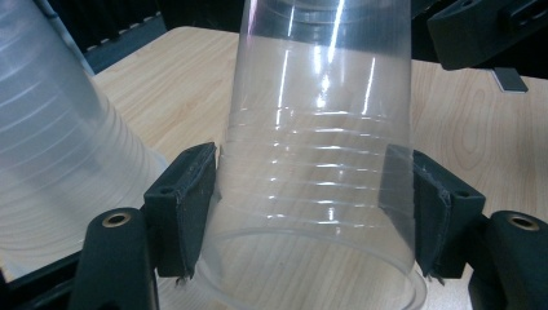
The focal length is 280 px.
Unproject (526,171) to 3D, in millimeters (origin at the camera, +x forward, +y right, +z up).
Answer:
(221, 201, -12)

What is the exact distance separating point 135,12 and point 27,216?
2512 mm

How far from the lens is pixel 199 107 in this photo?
0.325m

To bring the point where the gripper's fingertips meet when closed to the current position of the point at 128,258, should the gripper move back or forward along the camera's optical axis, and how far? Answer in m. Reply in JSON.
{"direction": "back", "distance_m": 0.058}

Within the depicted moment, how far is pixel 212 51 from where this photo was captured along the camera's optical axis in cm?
42.4

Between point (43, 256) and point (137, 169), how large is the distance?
0.042 m

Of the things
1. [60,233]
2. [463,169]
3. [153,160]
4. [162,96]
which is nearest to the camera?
[60,233]

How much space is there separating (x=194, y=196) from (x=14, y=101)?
5.2 centimetres

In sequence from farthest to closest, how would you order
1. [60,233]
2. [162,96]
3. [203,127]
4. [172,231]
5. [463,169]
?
[162,96]
[203,127]
[463,169]
[60,233]
[172,231]

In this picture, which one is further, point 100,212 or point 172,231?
point 100,212

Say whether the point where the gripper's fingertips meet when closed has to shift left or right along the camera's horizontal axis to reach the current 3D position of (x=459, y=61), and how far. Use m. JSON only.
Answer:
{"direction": "right", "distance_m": 0.060}

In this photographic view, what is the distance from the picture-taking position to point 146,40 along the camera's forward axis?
77.57 inches

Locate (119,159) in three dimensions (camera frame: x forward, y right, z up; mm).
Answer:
(104, -57, -2)

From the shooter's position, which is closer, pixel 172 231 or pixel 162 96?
pixel 172 231

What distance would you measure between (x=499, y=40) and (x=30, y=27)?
14.5 cm

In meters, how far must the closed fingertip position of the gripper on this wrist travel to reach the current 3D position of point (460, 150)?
0.201

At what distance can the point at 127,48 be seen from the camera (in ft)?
6.283

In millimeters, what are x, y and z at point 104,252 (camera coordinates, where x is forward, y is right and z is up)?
(57, -35, -20)

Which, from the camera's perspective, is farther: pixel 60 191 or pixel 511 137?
pixel 511 137

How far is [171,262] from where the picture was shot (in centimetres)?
7.4

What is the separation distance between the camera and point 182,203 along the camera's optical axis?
0.237ft

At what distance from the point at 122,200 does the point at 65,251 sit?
0.024 metres

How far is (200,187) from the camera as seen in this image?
8.5 centimetres

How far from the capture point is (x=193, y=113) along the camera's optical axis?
1.050ft

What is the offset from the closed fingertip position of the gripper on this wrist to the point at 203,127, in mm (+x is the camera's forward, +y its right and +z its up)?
(186, -85, 38)

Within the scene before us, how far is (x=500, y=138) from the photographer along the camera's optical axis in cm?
24.8

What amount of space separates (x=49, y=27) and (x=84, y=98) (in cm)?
2.2
